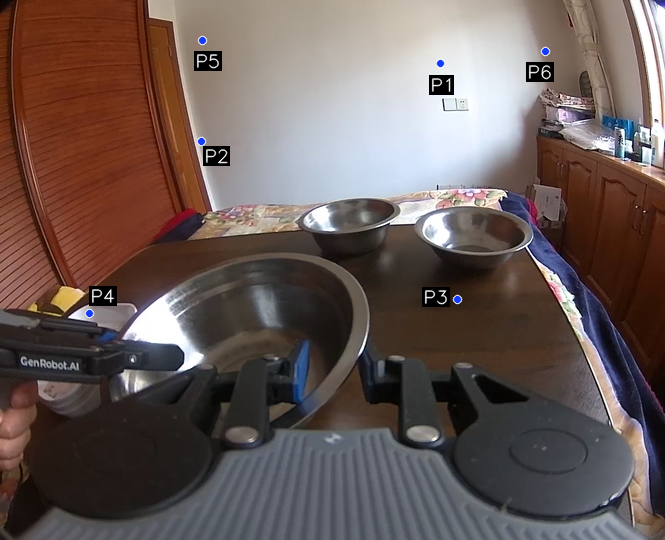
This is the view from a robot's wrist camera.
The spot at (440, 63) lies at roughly 1595 mm from the camera.
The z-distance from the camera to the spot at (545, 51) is 1313 mm.
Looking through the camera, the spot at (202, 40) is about 1746 mm away.
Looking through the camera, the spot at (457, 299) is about 267 mm away.
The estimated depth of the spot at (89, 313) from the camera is 296 mm.
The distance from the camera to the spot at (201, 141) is 2199 mm.
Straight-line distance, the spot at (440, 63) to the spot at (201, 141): 1910 mm.
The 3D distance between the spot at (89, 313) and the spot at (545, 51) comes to 2578 mm.
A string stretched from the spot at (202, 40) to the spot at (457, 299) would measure 2635 mm.
